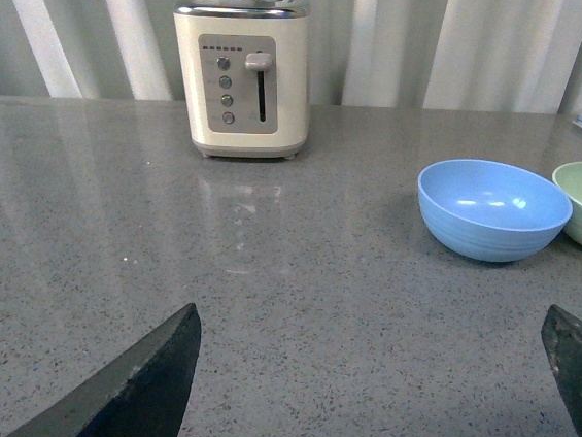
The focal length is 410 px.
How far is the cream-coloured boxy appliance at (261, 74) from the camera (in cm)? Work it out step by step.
Actual span ≈ 14.4 cm
Endpoints: (183, 75), (306, 74)
Span in the image = sqrt((306 - 183)^2 + (75 - 74)^2) = 123 px
Depth = focal length * actual span / span in the image = 410 * 14.4 / 123 = 48.0 cm
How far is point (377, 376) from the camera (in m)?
0.26
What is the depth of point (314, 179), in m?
0.50
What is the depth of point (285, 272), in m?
0.35
